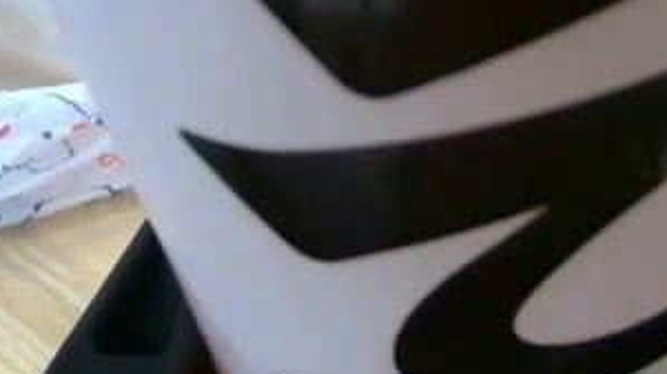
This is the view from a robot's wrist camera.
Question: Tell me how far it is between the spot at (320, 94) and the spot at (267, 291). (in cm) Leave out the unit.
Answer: 2

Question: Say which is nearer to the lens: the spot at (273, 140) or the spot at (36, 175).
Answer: spot at (273, 140)

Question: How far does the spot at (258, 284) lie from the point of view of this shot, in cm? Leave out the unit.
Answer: 6

